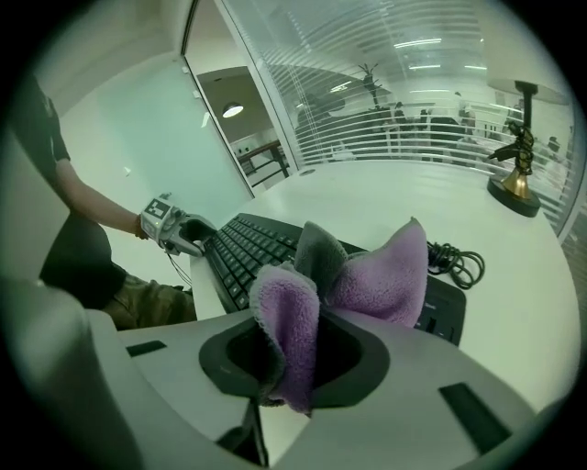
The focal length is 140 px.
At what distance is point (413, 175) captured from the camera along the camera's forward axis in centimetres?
25.6

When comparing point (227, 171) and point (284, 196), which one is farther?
point (227, 171)

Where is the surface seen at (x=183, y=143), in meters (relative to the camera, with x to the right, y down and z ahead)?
(-1.021, -0.851, 0.918)

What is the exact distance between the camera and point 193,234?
1.167 ft

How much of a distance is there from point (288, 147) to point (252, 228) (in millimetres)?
550

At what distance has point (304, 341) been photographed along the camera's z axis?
0.253 feet

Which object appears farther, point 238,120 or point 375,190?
point 238,120

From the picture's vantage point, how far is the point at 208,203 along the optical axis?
4.015ft

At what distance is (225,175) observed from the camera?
1255 millimetres

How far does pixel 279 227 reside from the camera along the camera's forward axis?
242 mm

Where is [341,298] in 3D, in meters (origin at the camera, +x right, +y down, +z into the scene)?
(0.036, 0.049, 0.101)

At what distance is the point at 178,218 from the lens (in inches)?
11.52

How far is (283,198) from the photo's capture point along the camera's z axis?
1.315 feet

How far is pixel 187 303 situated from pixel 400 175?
0.65 metres

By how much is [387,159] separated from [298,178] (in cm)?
31.8

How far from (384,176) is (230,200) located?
55.70 inches

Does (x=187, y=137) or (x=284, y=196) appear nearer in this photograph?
(x=284, y=196)

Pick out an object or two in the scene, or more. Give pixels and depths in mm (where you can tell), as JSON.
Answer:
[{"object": "cloth", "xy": [381, 275]}, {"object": "keyboard", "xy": [240, 252], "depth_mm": 228}]
